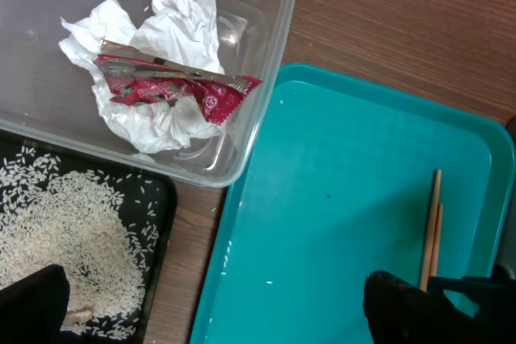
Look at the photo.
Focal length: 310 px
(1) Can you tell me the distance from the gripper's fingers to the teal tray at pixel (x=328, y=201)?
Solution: It measures 0.263 m.
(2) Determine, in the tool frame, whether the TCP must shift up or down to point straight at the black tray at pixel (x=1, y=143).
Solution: The gripper should go down.
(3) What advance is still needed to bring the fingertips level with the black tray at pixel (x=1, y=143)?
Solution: I'd say 0.205 m.
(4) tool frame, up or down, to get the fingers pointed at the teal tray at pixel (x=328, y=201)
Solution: Move down.
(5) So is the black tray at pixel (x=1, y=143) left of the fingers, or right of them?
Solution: It's left for the black tray at pixel (x=1, y=143).
